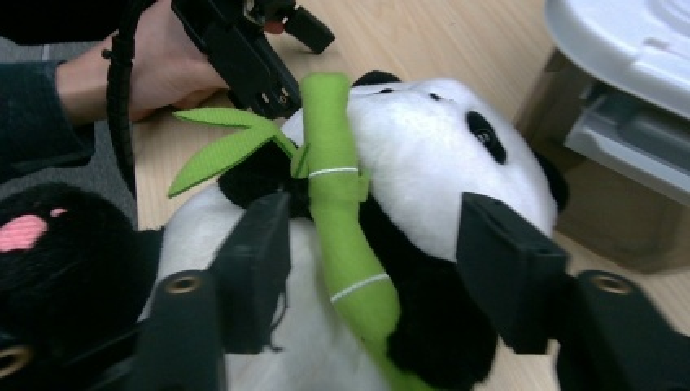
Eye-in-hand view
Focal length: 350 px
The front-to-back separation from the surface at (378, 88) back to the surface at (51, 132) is 5.5 centimetres.
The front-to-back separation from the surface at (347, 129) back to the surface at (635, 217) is 7.7 centimetres.
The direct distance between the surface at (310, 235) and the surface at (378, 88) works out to 8.8 centimetres.
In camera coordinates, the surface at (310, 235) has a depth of 11.3 centimetres.
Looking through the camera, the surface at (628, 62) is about 12.7 centimetres away.
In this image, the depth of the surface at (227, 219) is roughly 12.8 centimetres.
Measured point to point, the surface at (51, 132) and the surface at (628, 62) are 30.5 centimetres apart.
